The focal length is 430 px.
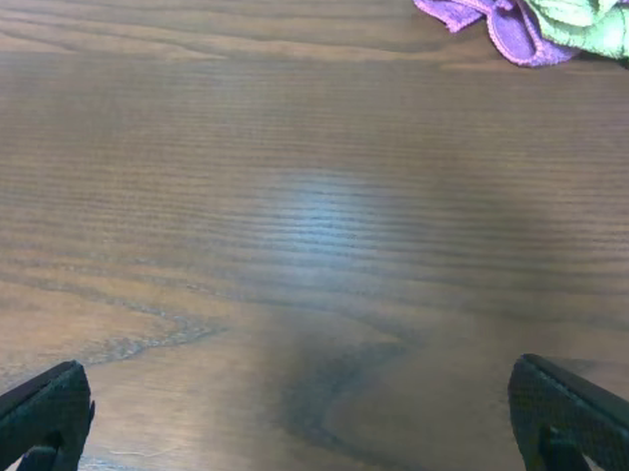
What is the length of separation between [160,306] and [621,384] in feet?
0.651

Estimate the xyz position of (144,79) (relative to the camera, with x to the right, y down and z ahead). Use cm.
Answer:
(-10.9, -10.0, 27.1)

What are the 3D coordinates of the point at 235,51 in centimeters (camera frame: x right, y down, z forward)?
(-5.3, -12.3, 28.5)

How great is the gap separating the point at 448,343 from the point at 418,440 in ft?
0.139

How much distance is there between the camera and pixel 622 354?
0.620 feet

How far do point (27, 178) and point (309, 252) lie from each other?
16.4 cm

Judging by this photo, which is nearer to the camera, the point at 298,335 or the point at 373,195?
the point at 298,335

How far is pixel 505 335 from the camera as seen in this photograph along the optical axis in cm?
19.2

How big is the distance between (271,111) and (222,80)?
0.042 m

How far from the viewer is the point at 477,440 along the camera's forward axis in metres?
0.171

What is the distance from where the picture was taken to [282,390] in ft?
0.588

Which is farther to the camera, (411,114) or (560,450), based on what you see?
(411,114)

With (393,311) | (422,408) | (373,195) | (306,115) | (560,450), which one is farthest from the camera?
(306,115)

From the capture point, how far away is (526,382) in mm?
88

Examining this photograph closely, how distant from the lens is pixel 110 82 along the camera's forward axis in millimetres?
269

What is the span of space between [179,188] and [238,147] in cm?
4.1

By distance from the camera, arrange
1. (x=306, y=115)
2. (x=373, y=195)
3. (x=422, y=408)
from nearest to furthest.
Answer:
(x=422, y=408)
(x=373, y=195)
(x=306, y=115)

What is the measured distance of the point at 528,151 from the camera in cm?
24.4

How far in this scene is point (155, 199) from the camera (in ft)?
0.739

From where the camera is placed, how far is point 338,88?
268 millimetres

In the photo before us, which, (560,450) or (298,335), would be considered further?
(298,335)

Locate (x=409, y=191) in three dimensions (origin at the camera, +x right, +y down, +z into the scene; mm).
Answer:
(49, -23, 230)
